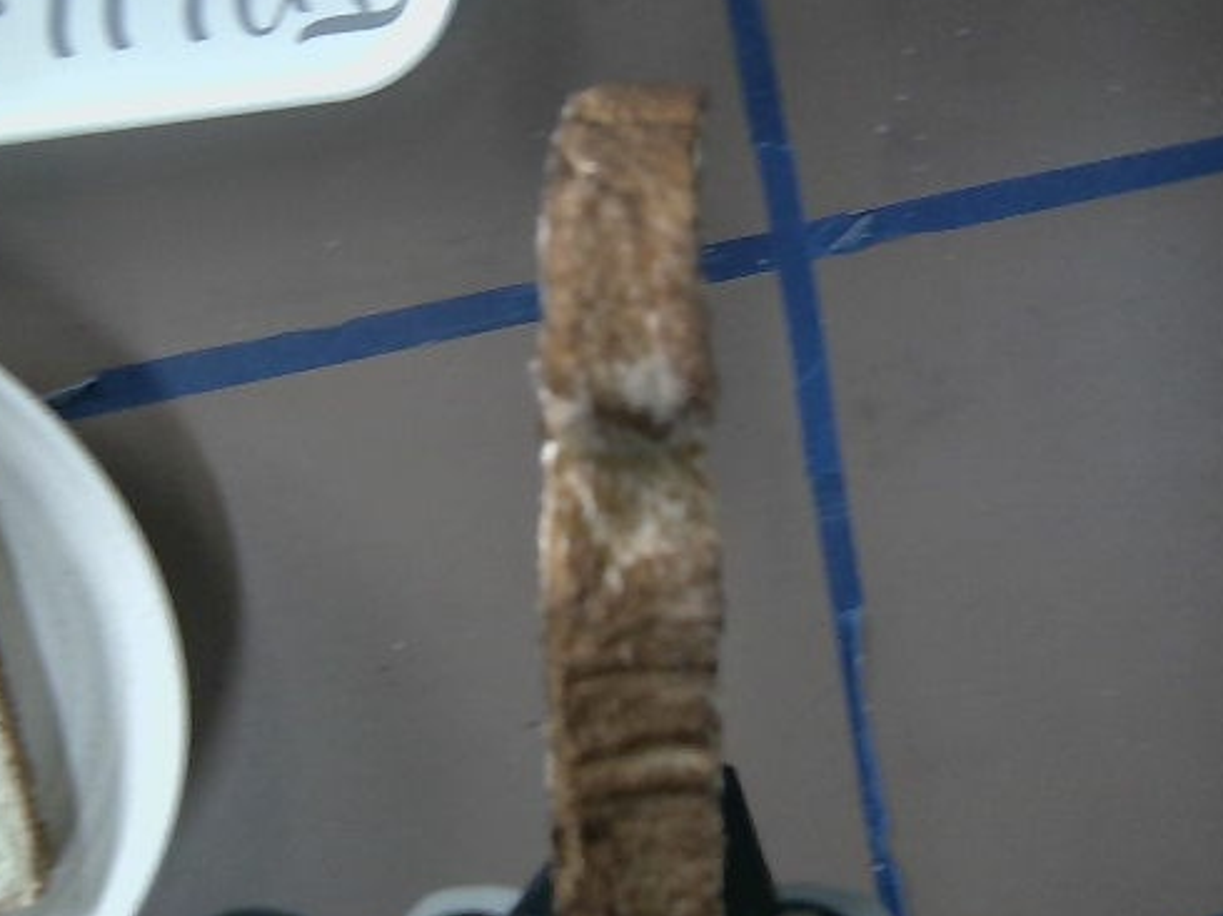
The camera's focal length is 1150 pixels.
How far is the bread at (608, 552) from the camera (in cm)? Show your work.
Physical size ≈ 1.5 cm
Edge pixels: (540, 554), (717, 551)
Size in the image = √((717 − 540)² + (554 − 551)²) = 177 px
Distance from the camera = focal length × physical size ÷ size in the image = 1150 × 1.5 ÷ 177 = 9.7 cm
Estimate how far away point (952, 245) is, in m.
0.309
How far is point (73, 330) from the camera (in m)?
0.264
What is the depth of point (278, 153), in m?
0.268
